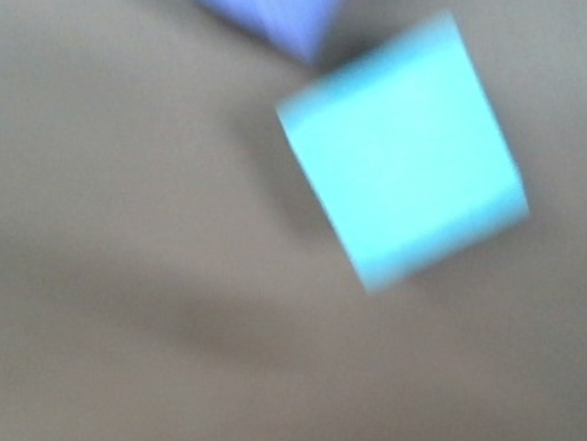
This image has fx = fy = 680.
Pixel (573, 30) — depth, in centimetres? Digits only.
26.1
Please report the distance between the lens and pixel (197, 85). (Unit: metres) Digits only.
0.273
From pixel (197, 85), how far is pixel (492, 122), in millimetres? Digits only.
118
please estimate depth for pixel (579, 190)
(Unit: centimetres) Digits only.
27.4
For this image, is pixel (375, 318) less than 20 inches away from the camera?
yes
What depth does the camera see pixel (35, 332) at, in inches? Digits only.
11.8
